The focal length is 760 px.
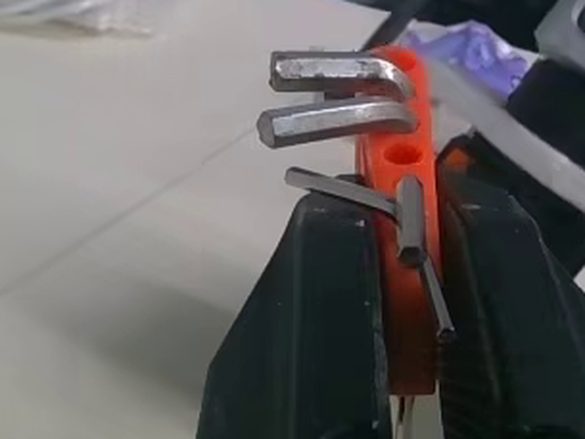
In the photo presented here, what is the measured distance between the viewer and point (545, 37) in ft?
0.732

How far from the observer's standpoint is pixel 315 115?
0.083m

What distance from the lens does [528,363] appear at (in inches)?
2.54

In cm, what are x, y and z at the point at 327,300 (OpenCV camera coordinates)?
(0.3, 0.7, 6.8)

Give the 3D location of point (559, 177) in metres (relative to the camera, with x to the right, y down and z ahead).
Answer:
(0.078, -0.012, 0.219)

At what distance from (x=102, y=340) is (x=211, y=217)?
10.0 cm

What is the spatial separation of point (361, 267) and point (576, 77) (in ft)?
0.573

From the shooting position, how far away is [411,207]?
81 mm

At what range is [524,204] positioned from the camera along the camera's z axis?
22.8 centimetres

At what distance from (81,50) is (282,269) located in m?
0.512

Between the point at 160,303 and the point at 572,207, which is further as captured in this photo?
the point at 160,303

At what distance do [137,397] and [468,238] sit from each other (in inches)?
8.88

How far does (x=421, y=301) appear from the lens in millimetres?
79

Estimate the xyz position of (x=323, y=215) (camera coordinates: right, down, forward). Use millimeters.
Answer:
(3, 0, 79)

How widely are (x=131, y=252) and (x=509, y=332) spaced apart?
0.301 m

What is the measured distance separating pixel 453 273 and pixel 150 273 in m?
0.278

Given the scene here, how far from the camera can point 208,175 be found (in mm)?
420

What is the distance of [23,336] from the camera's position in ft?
0.986

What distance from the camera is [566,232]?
0.230m
